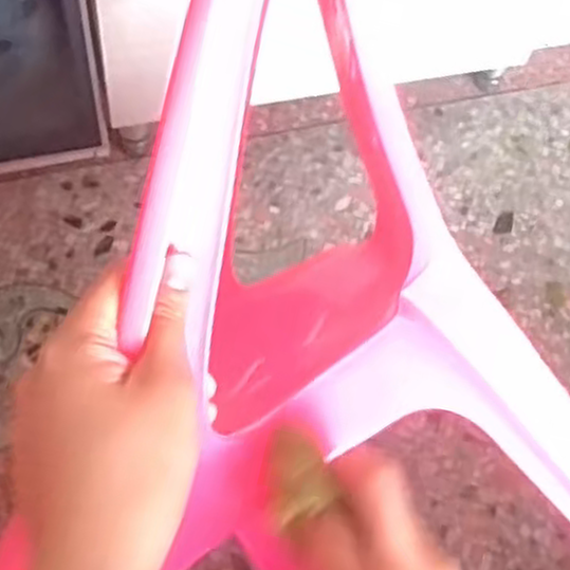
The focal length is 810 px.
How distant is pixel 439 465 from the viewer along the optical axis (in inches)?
33.74

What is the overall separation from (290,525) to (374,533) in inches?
1.61

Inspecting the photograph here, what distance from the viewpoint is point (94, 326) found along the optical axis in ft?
1.05

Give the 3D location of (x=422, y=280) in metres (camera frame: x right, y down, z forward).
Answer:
(0.081, -0.003, 0.465)

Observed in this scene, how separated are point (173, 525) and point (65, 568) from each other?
1.46 inches

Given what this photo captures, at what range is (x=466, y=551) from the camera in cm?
81.9

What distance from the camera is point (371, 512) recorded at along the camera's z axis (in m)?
0.35

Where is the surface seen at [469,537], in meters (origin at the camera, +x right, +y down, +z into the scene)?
(0.189, 0.256, 0.825)

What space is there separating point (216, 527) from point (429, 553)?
0.10 meters

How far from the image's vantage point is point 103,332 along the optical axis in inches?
12.64

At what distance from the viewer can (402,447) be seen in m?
0.86

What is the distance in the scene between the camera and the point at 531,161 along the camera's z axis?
3.519ft

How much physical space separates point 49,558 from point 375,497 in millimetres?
132

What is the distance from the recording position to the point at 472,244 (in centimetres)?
99.4

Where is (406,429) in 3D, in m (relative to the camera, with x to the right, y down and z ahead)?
(0.132, 0.154, 0.868)

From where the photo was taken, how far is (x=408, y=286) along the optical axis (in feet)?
1.52
